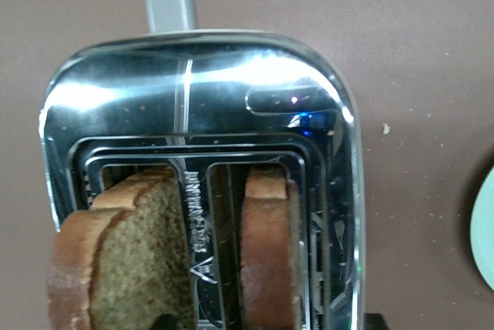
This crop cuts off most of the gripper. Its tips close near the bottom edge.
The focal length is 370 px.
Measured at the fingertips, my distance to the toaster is 10.1cm.
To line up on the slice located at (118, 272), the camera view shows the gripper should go up.
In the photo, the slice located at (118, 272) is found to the left of the gripper.
